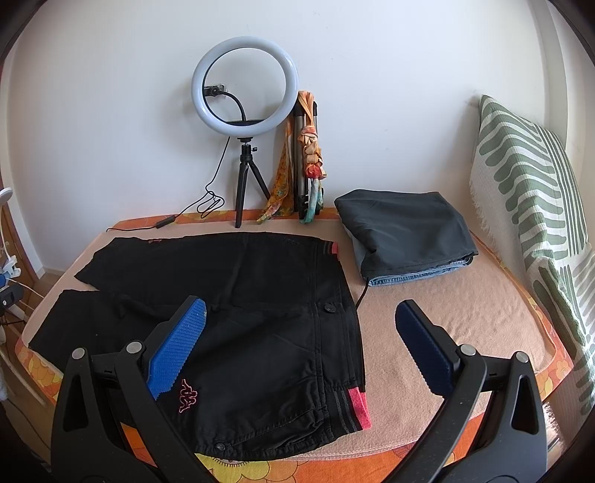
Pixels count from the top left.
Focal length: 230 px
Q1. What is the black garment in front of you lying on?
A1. It is lying on the peach blanket that covers the table.

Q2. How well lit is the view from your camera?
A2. Bright and evenly lit

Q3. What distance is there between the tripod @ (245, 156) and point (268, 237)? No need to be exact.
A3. 0.21 m

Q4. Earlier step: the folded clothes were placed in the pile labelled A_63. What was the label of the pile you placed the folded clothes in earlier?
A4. A_63

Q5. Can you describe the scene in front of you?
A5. A table covered with a peach blanket over an orange patterned cloth holds a black garment laid out flat and a pile of folded clothes. A ring light on a small stand and a colourful scarf-like item are at the back against a white wall. A green and white striped textile is on the right, and my two gripper fingers reach in from the bottom.

